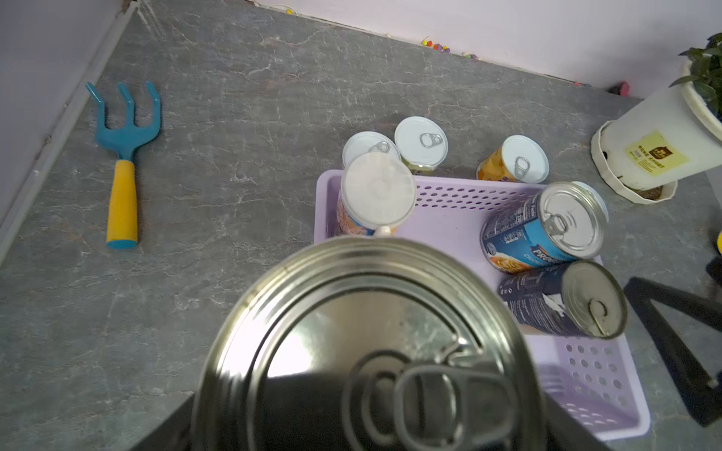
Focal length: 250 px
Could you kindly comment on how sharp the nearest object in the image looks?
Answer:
The nearest object looks somewhat blurry.
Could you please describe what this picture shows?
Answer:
A large metal can lid with a pull tab fills the foreground, with a light purple basket, several other cans, a small blue and yellow garden fork and a white plant pot on a grey marbled floor behind it.
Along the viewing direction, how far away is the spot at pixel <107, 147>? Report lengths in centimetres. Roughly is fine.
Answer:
32 centimetres
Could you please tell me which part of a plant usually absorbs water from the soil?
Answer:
The roots
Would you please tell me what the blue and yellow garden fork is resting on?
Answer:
The garden fork is resting on the grey marbled floor.
